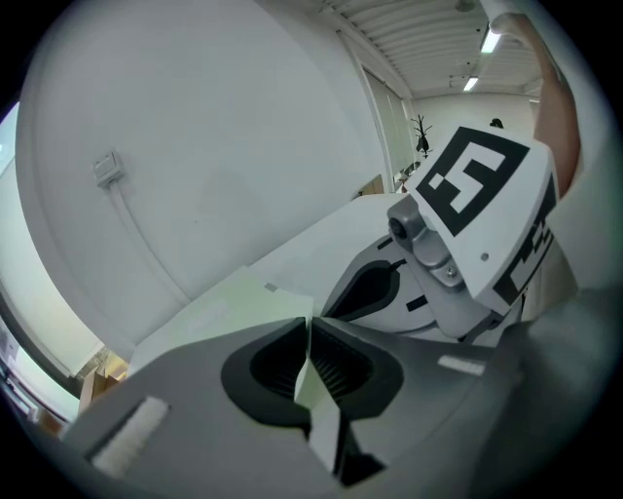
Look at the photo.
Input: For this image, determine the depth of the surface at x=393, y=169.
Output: ~2092 mm
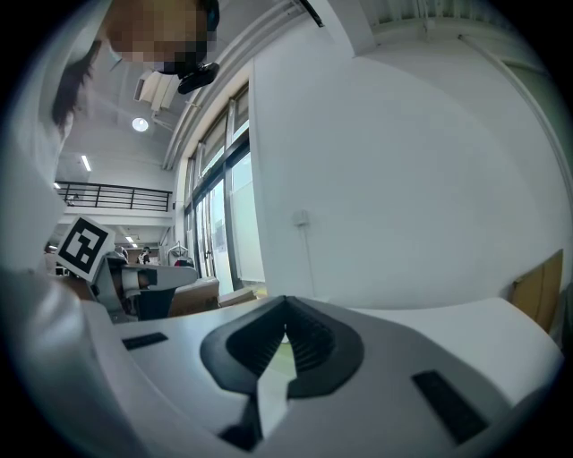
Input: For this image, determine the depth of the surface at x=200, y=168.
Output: ~3287 mm
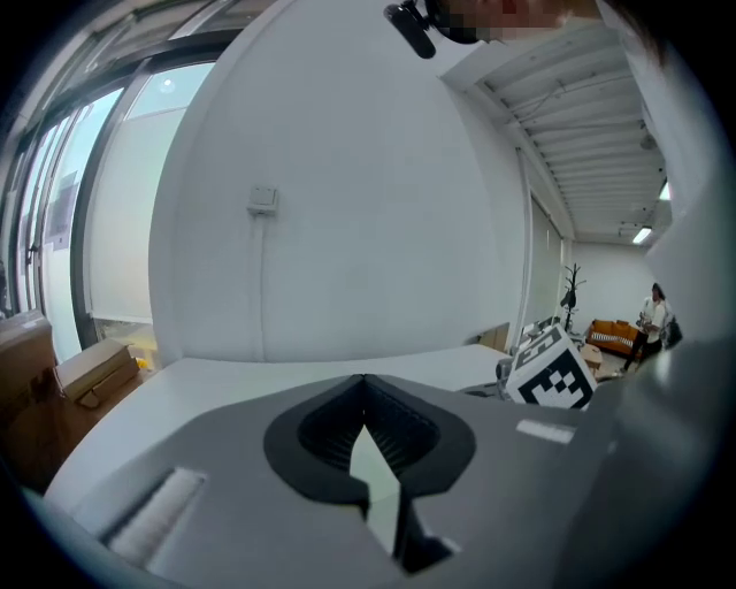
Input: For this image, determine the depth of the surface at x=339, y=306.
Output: ~586 mm
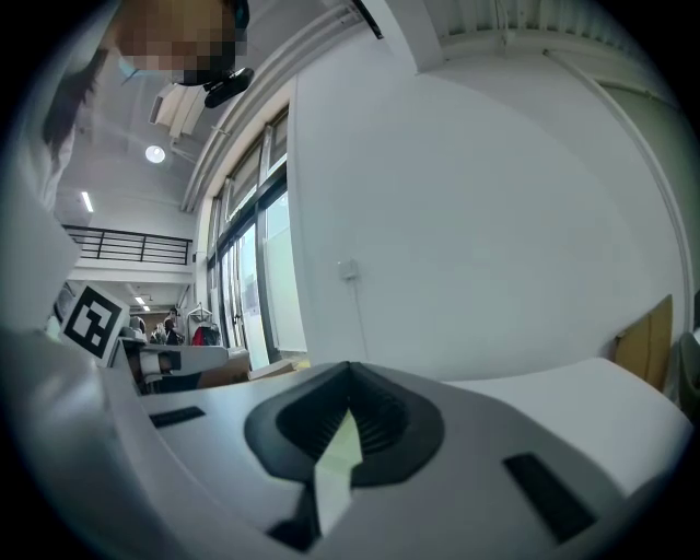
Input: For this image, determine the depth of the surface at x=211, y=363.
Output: ~149 mm
